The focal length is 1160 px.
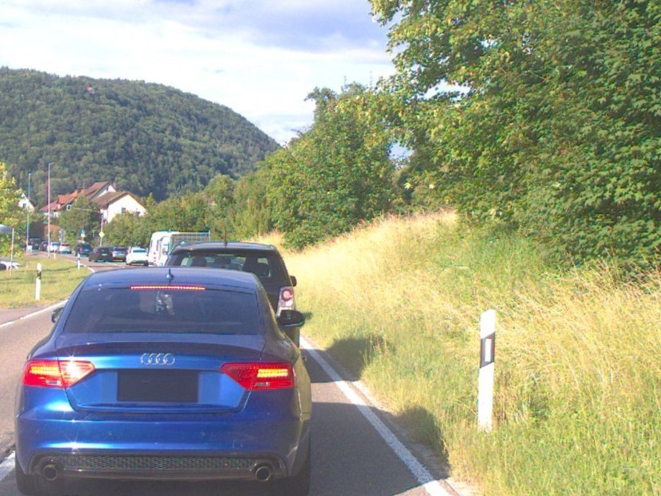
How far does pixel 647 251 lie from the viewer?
56.2ft

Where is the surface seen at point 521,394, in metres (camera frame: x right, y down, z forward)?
(1.66, 1.23, 10.27)

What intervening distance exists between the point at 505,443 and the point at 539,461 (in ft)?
1.86

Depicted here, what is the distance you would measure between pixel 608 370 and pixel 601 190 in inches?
298

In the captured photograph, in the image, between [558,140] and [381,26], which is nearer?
[558,140]

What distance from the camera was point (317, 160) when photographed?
2232 inches

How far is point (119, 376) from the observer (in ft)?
20.6

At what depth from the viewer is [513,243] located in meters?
25.4

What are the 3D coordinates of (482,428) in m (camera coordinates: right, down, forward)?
(1.20, 1.37, 9.32)

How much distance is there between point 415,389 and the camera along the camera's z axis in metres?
11.7

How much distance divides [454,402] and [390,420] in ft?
2.10

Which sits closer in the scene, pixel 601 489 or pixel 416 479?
pixel 601 489

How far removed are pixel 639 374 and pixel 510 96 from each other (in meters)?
13.9

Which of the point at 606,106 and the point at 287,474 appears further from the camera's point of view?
the point at 606,106

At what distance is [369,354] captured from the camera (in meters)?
15.0

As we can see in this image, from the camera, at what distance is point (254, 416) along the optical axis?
6.45 m

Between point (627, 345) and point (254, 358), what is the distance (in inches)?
237

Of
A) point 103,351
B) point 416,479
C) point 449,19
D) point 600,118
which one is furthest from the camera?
point 449,19

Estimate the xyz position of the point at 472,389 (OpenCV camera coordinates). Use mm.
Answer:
(1401, 1340, 11628)

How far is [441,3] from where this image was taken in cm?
2361

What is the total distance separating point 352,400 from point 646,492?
19.1ft

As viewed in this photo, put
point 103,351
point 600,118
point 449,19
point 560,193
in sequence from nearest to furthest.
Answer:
1. point 103,351
2. point 600,118
3. point 560,193
4. point 449,19

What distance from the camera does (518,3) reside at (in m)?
22.6
